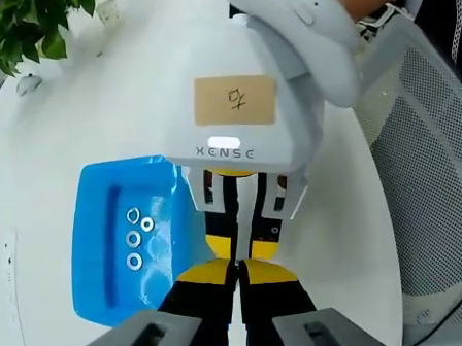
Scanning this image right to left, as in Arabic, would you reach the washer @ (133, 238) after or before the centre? After
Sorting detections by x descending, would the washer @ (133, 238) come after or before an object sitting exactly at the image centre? After
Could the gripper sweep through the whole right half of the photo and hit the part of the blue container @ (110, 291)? No
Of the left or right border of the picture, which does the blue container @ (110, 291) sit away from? Right
